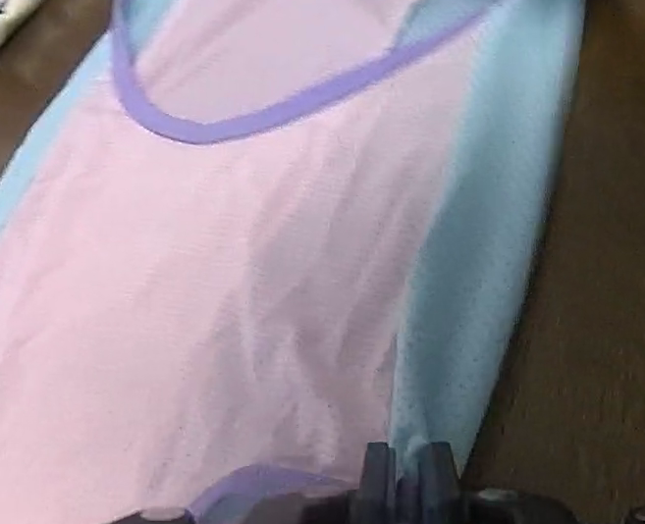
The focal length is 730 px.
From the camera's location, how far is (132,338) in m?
0.251

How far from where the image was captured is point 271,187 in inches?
10.25

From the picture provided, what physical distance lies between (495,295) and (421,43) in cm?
11.8

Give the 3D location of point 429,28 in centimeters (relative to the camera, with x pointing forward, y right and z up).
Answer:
(27.2, 4.0, 9.1)

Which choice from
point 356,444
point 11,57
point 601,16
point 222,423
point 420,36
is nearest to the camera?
point 356,444

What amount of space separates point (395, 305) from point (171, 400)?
79 millimetres

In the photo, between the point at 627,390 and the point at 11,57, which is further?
the point at 11,57

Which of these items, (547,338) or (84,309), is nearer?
(547,338)

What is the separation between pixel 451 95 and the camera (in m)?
0.244

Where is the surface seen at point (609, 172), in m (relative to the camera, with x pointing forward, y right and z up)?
(0.203, 0.084, 0.027)

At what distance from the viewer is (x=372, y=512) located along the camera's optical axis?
11.1 centimetres

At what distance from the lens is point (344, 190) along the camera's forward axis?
0.243 metres

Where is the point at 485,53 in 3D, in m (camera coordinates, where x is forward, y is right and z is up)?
(0.249, 0.057, 0.075)

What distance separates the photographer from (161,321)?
0.816 feet

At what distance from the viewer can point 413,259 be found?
213mm

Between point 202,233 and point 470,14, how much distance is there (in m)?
0.131

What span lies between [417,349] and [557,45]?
122 millimetres

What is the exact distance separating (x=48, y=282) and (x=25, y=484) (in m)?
0.089

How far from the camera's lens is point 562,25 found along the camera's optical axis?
9.51 inches

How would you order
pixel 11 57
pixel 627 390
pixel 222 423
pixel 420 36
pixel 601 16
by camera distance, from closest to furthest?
pixel 627 390, pixel 222 423, pixel 601 16, pixel 420 36, pixel 11 57

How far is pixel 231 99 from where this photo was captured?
302mm

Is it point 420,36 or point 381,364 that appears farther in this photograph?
point 420,36

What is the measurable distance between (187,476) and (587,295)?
12.6 centimetres
